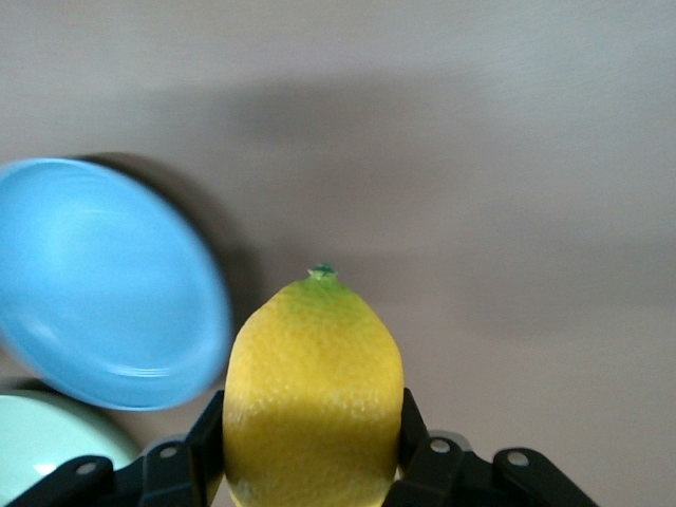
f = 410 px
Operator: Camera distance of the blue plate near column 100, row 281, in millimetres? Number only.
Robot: 307
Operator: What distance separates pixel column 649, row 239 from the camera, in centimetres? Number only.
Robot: 22.9
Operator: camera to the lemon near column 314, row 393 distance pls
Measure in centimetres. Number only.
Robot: 10.9
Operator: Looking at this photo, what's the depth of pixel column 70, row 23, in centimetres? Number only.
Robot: 24.8
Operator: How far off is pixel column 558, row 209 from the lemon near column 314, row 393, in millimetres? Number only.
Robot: 192
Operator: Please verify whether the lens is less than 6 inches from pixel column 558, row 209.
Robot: No
